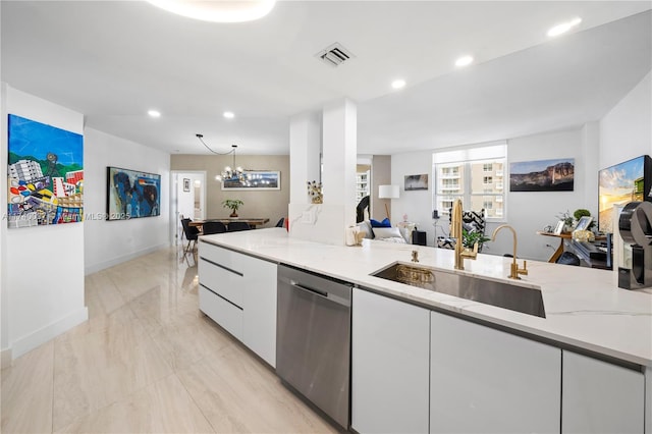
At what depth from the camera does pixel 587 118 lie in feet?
12.0

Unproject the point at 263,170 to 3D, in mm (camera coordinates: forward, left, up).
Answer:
(6594, 1665, 1232)

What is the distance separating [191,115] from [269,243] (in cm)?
176

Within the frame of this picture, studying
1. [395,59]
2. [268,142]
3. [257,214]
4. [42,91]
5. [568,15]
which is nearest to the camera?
[568,15]

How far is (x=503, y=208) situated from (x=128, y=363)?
6337mm

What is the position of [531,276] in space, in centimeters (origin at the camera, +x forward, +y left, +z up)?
(126, -104, -30)

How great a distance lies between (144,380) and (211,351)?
0.45 meters

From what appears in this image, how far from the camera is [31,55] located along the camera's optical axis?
158 centimetres

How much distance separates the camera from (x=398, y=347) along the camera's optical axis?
42.7 inches

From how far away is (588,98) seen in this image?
9.56ft

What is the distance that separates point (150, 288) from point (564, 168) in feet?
23.0

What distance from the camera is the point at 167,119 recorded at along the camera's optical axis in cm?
360

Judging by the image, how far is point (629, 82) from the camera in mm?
2494

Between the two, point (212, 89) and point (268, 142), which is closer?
point (212, 89)

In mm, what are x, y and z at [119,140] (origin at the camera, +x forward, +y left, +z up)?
(4645, 3862, 1440)

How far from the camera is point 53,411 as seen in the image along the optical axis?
147 cm

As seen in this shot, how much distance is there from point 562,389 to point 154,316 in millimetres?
3173

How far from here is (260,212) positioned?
6.70m

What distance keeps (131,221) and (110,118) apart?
2.25 meters

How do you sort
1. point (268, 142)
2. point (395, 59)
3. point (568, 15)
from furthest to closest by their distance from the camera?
point (268, 142) → point (395, 59) → point (568, 15)

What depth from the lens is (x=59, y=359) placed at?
1.93 meters

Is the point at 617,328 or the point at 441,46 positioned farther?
the point at 441,46

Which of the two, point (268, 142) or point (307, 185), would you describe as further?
point (268, 142)
